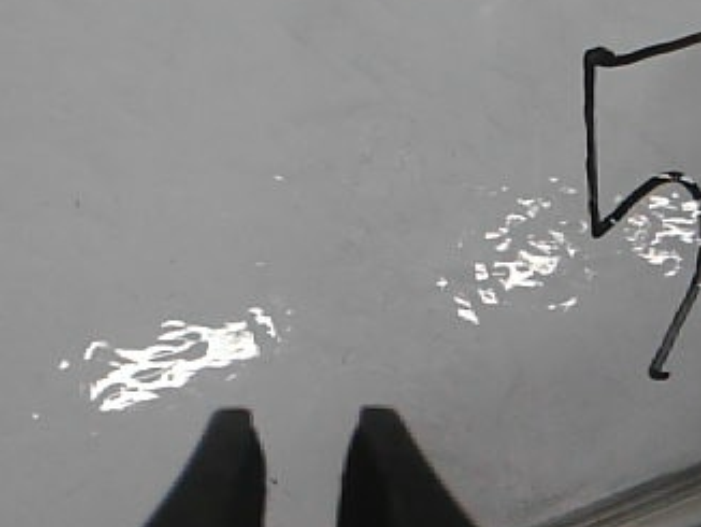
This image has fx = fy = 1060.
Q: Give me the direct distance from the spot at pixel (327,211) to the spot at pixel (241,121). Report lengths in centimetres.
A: 3.5 cm
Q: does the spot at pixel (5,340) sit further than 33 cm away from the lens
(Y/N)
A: N
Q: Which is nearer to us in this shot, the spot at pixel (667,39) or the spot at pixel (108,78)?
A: the spot at pixel (108,78)
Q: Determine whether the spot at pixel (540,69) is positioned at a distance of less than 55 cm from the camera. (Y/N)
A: Y
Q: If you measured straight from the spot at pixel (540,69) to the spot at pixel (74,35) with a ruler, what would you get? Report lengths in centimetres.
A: 14.5 cm
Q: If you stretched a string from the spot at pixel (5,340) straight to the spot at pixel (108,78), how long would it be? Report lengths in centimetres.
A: 7.0 cm
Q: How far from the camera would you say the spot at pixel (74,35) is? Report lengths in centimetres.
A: 26.3 cm
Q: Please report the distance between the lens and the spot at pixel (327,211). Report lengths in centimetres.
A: 29.4 cm
